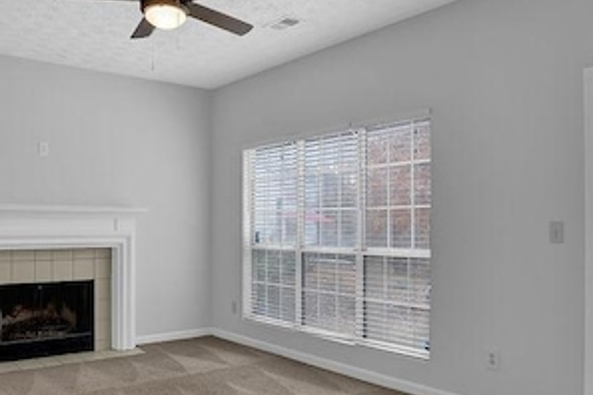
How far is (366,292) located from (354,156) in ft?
3.71

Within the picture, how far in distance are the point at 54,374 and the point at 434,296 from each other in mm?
3185

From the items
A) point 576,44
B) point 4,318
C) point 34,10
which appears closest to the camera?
point 576,44

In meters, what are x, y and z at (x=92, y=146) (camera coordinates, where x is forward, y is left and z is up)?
(5.95, 2.02, 0.50)

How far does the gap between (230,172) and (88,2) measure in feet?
8.52

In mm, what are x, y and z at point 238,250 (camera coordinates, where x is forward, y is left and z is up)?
(6275, 613, -563)

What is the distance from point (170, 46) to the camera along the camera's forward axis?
516 centimetres

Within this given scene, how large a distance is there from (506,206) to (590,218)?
56 centimetres

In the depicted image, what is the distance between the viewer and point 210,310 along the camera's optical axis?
6.69 meters

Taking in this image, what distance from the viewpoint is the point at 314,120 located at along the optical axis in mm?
5400

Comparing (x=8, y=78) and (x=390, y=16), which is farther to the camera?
(x=8, y=78)

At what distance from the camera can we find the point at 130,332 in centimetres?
583

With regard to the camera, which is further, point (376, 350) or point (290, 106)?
point (290, 106)

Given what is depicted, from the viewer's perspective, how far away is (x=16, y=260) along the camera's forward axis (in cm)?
538

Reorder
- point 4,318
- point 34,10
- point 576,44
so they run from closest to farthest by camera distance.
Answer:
point 576,44 < point 34,10 < point 4,318

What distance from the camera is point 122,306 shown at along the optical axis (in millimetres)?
5837

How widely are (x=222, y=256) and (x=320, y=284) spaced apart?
1.55 metres

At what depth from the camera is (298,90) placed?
5.60 m

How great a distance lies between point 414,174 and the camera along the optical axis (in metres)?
4.55

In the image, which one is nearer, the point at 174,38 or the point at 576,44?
the point at 576,44

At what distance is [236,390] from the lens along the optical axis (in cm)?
447

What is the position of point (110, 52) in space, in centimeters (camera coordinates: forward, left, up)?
(538, 166, 128)

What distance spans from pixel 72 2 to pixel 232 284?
326 cm
